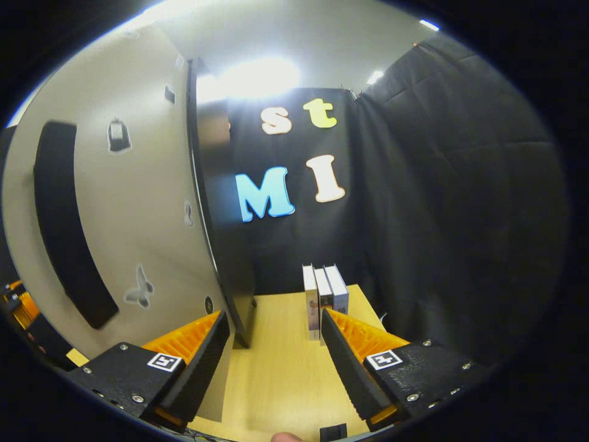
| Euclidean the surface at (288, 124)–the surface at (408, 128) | 0.70 metres |
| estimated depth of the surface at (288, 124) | 1.06 metres |
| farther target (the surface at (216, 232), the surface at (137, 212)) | the surface at (216, 232) |
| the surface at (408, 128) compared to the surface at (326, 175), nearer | the surface at (408, 128) |
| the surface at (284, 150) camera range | 1.03 metres |
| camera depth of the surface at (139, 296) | 0.13 metres |
